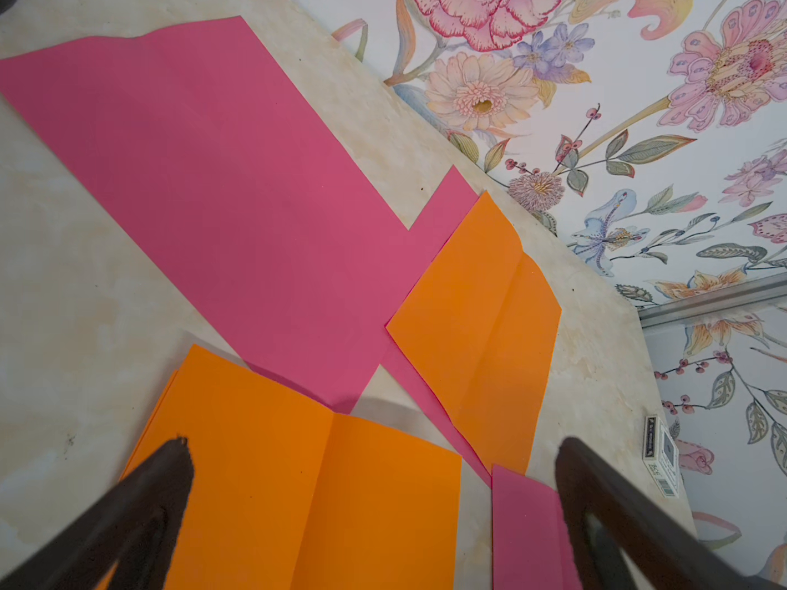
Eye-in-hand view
The fingertips would come level with the creased pink sheet near (174, 118) after a forward move of 0.220m.
Horizontally, the orange sheet near (474, 324) is offset from the gripper to the right.
The camera sees the orange sheet near (474, 324) at a depth of 0.408m.
The left/right gap between the gripper fingers and the creased pink sheet near (174, 118) measures 0.145m to the left.
